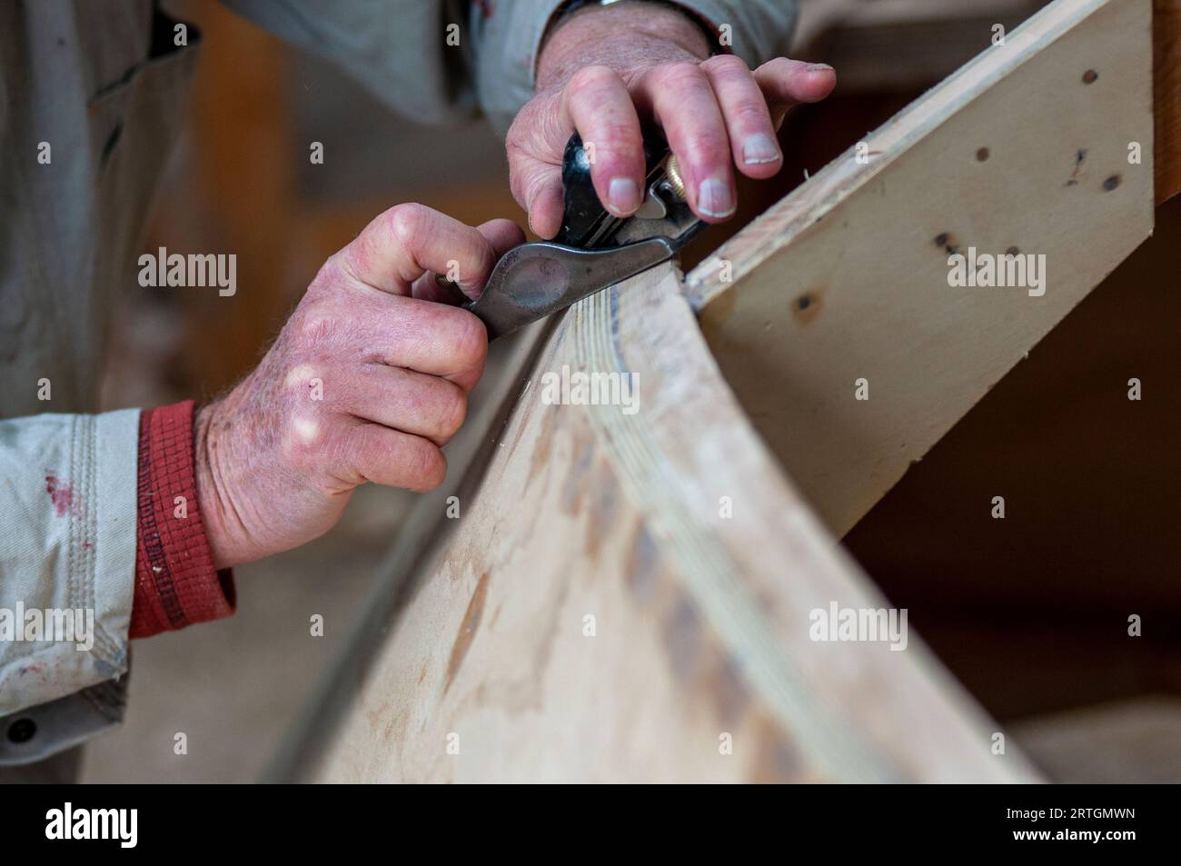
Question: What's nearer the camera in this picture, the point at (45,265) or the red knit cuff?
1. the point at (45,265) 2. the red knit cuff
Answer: 2. the red knit cuff

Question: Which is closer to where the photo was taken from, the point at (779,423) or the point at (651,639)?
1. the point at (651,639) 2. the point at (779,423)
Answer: 1. the point at (651,639)

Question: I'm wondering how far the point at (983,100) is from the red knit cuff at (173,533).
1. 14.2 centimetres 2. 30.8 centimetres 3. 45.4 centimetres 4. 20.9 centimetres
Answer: 2. 30.8 centimetres

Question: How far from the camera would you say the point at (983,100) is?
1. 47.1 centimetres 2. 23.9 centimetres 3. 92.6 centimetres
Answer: 1. 47.1 centimetres

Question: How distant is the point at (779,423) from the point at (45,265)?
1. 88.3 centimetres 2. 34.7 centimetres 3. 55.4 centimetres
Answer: 2. 34.7 centimetres

